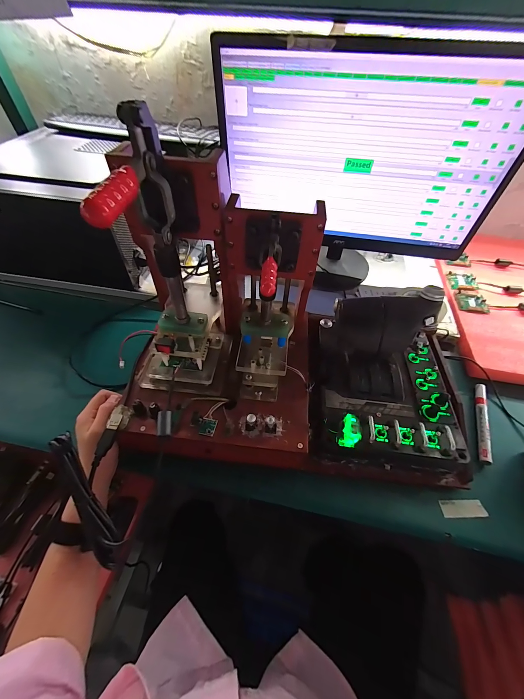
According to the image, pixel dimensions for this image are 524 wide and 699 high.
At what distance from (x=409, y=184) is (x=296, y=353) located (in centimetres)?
37.3

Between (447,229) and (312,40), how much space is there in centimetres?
38.1

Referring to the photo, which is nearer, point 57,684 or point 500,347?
point 57,684

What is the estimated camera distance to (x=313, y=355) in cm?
44.5

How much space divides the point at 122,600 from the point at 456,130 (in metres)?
1.23

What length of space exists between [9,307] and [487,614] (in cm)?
101.5

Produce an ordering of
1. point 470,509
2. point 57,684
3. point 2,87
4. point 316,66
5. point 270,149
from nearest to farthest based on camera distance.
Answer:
point 57,684 → point 470,509 → point 316,66 → point 270,149 → point 2,87

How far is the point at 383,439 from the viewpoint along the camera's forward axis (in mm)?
353

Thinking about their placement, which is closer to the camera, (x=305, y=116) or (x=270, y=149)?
(x=305, y=116)

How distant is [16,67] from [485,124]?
101.8 centimetres

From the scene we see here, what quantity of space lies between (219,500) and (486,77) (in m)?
0.91

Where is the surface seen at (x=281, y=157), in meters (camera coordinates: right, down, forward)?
(0.036, -0.355, 0.505)

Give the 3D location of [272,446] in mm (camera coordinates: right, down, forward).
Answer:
(13, 121, 338)

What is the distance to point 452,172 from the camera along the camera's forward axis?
18.23 inches

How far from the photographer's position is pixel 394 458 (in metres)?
0.35

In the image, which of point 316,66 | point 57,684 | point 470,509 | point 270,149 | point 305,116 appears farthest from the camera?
point 270,149

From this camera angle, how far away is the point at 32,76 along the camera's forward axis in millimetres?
679

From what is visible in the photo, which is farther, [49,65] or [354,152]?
[49,65]

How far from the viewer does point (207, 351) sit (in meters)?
0.39

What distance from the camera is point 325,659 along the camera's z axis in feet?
1.34

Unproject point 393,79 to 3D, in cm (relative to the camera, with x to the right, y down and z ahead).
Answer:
(19.2, -39.3, 39.9)

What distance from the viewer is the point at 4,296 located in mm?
573

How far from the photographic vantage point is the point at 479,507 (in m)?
0.36
